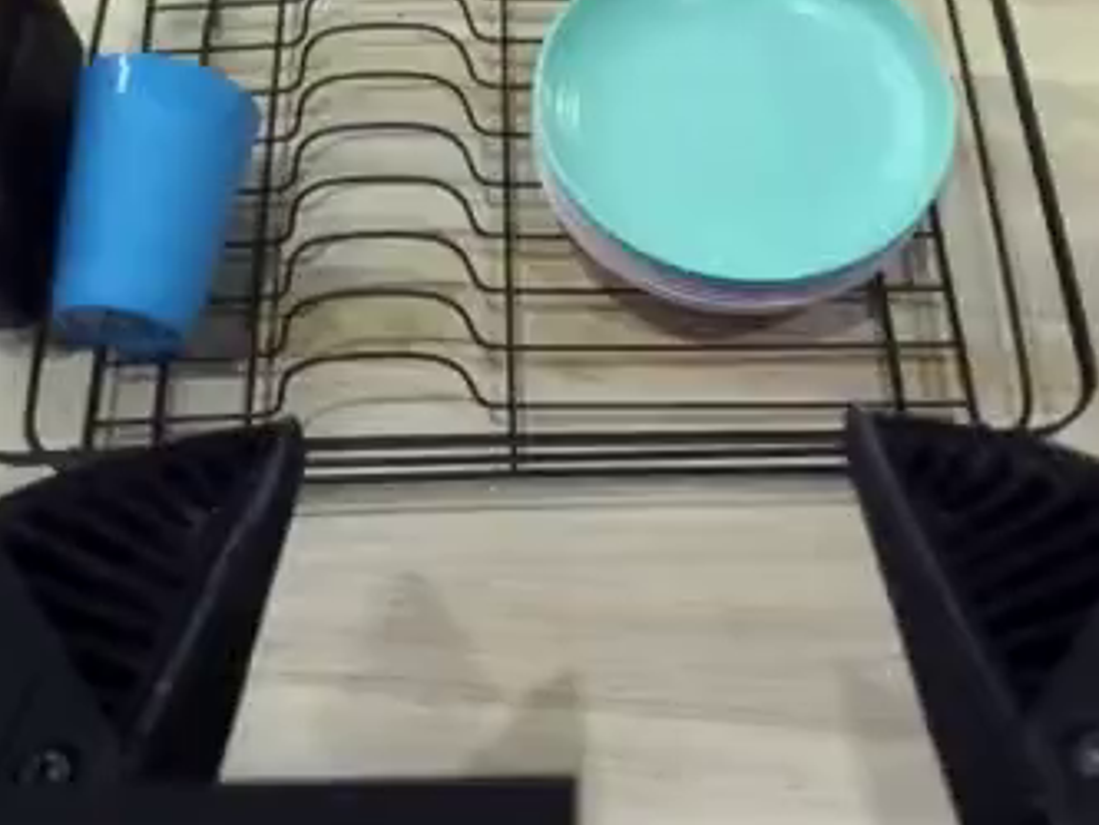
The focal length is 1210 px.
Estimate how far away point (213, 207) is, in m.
0.484
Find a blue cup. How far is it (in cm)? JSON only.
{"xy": [140, 197], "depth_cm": 46.3}
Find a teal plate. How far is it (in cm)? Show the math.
Pixel: (746, 107)
Edge pixels: (531, 125), (958, 125)
Size in the image = 958 − 531 = 427 px
Real size ≈ 17.5 cm
Distance from the camera = focal length × real size ÷ size in the image = 1210 × 17.5 ÷ 427 = 49.6 cm
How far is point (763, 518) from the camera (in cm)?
49.6
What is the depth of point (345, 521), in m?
0.493
